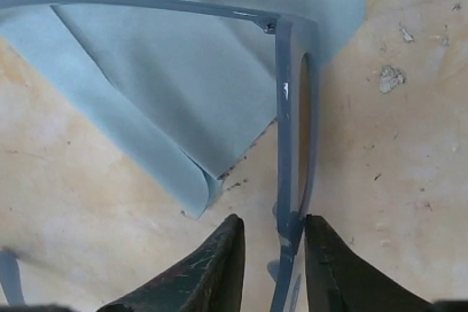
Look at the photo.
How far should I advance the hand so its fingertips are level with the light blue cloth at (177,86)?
About 1.9 inches.
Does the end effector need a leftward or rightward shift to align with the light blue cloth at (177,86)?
Left.
